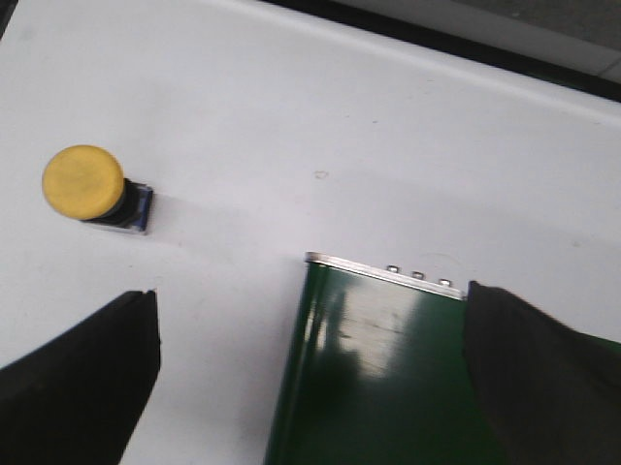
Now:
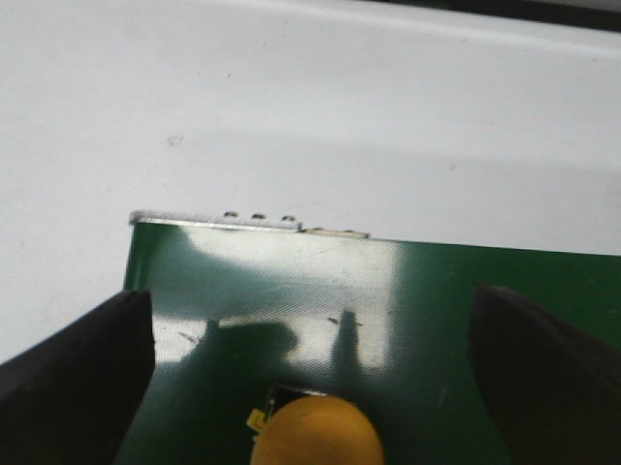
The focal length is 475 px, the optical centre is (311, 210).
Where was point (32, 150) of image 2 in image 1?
[196, 163]
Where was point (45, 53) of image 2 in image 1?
[216, 75]
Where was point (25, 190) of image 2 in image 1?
[187, 199]
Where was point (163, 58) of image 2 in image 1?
[320, 96]
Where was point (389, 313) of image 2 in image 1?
hidden
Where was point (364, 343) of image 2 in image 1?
hidden
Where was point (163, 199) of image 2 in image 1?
[304, 227]
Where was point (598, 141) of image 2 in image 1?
out of view
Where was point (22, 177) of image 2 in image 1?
[186, 187]
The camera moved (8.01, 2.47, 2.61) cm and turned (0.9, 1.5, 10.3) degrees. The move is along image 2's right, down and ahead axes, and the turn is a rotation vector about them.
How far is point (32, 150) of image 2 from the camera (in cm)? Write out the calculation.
In image 1: (196, 163)
Lens distortion: small
With the camera's turn undone = (196, 163) rotated by (-0.9, -1.5, -10.3) degrees = (177, 193)
Disparity in x = 177 − 32 = 145 px
Pixels from centre = 177 − 311 = -134 px
Depth = (focal length × move right − pixels from centre × move ahead) / disparity = (475 × 8.01 − (-134) × 2.61) / 145 = (3804.75 − (-349.74)) / 145 = 4154.49 / 145 = 28.7 cm
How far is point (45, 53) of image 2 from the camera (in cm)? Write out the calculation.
In image 1: (216, 75)
Lens distortion: small
With the camera's turn undone = (216, 75) rotated by (-0.9, -1.5, -10.3) degrees = (181, 102)
Disparity in x = 181 − 45 = 136 px
Pixels from centre = 181 − 311 = -130 px
Depth = (focal length × move right − pixels from centre × move ahead) / disparity = (475 × 8.01 − (-130) × 2.61) / 136 = (3804.75 − (-339.3)) / 136 = 4144.05 / 136 = 30.5 cm
